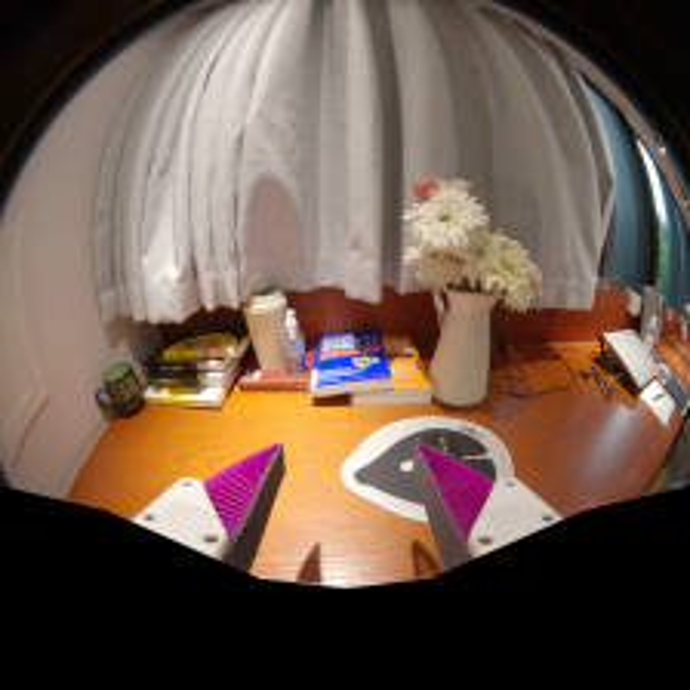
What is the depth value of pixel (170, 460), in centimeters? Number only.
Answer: 35.6
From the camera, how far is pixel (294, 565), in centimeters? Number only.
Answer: 22.5
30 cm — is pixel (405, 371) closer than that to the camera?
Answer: Nope
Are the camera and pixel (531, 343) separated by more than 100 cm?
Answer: Nope
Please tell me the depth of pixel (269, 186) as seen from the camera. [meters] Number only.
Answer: 0.386
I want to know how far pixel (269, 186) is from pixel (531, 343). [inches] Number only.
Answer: 31.1
